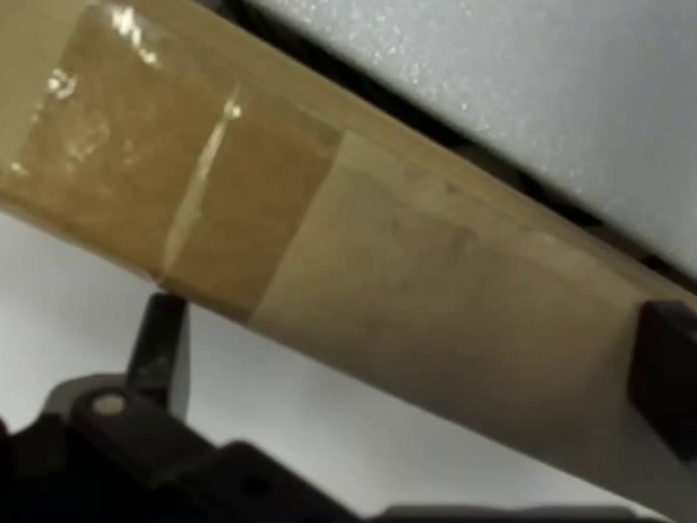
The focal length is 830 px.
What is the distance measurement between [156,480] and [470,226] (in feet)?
0.267

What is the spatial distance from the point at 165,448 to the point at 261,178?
5.6 cm

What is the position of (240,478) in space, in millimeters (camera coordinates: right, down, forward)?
(-12, 24, 93)

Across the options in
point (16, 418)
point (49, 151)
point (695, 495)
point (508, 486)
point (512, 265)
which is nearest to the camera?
point (49, 151)

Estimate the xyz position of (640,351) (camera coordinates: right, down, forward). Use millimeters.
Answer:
(55, 17, 166)

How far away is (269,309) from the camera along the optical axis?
0.149m

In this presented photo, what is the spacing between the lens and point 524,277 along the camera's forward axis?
6.29 inches

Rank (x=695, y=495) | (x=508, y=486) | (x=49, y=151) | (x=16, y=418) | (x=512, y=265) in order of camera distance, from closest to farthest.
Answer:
(x=49, y=151), (x=512, y=265), (x=695, y=495), (x=16, y=418), (x=508, y=486)

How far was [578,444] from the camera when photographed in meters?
0.171

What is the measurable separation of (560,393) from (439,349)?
2.7 centimetres

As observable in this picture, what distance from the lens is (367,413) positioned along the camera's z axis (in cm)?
31.4

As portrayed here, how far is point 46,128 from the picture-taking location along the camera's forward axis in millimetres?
133

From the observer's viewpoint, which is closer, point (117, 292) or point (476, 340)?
point (476, 340)

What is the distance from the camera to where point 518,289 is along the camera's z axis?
0.160m

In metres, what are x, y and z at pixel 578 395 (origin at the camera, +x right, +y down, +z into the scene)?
(0.044, 0.026, 0.169)

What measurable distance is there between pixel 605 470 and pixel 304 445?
0.150 metres

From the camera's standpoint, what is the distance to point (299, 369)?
0.996 ft

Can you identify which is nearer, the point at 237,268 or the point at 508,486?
the point at 237,268

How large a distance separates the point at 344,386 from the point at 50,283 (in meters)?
0.113

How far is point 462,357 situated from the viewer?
0.160 m

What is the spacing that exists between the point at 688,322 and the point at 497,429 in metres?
0.040

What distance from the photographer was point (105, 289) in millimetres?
274
